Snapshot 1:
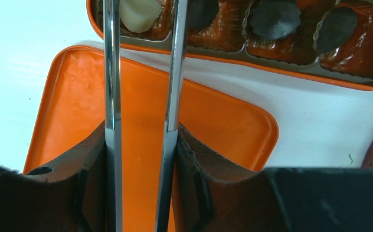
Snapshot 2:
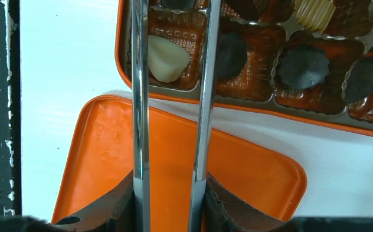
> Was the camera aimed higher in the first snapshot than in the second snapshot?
No.
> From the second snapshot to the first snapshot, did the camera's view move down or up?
Down.
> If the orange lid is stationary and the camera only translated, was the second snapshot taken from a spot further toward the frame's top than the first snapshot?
Yes.
